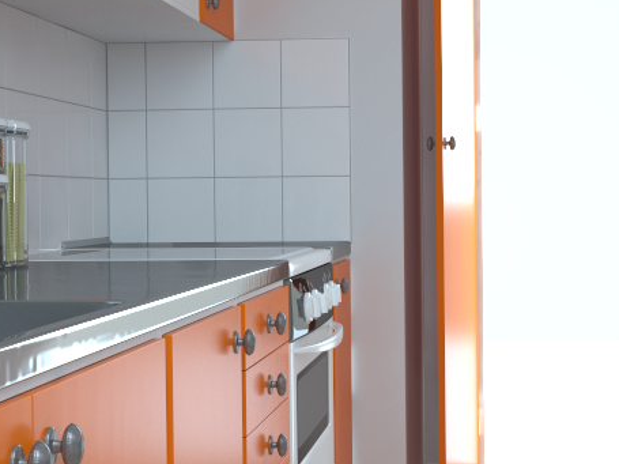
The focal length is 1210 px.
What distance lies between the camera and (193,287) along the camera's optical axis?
5.25 ft

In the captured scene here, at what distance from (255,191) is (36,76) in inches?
27.8

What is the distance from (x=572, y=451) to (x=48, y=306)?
8776 mm

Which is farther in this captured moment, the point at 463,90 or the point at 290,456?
the point at 463,90

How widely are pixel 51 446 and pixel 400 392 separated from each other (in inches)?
88.9

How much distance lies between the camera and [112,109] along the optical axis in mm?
3360

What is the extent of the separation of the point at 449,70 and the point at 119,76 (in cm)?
91

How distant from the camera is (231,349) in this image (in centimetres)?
180

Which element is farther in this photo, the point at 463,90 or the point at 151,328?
the point at 463,90

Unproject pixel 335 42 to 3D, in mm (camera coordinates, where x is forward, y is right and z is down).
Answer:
(3260, 71, -512)

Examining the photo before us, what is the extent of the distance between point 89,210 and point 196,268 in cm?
125

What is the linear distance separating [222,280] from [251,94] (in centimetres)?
161

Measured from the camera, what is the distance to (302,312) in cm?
239

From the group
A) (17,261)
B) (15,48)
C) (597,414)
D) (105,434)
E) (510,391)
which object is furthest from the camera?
(510,391)

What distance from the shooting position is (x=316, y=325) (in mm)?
2523

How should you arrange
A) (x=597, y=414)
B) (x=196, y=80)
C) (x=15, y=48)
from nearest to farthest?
1. (x=15, y=48)
2. (x=196, y=80)
3. (x=597, y=414)

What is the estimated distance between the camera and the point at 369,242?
3.27 metres

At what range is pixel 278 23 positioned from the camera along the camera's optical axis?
329 centimetres

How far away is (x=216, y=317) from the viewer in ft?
5.61

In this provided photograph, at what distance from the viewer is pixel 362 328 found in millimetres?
3275

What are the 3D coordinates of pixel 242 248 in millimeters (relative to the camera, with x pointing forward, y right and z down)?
(2893, -157, 39)

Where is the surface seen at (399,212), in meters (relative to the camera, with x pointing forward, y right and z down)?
(3.25, 0.24, -0.05)

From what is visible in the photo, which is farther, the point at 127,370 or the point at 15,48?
the point at 15,48
